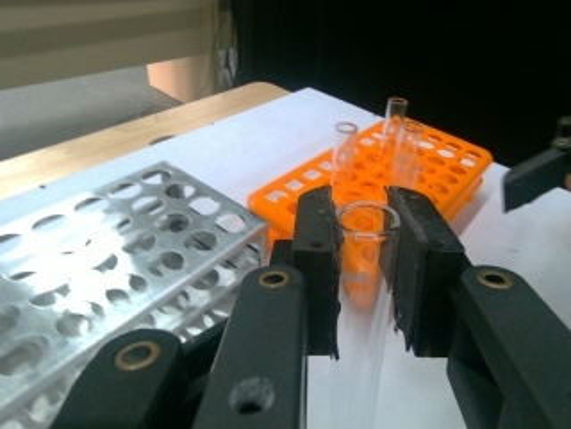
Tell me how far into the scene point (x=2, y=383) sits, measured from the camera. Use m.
Somewhere near 0.158 m.
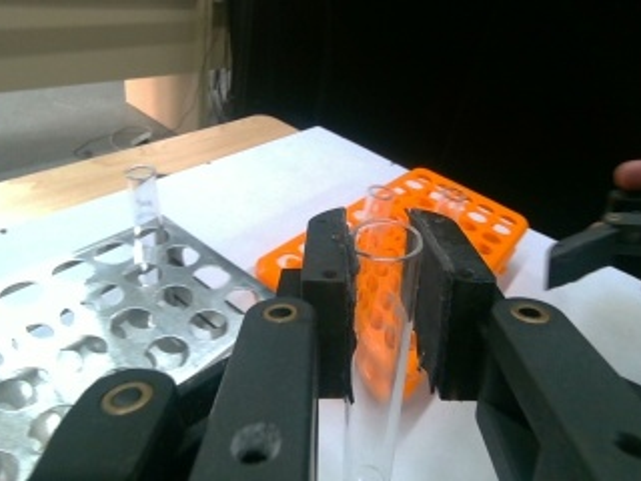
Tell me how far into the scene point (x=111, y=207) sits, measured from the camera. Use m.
Somewhere near 0.383 m.
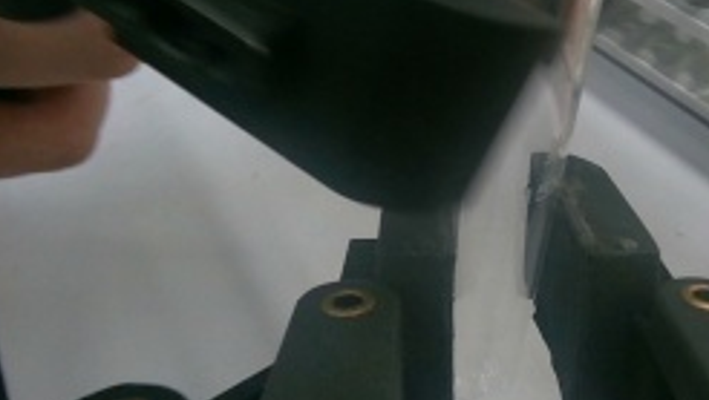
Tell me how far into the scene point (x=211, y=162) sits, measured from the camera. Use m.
Somewhere near 0.262 m.
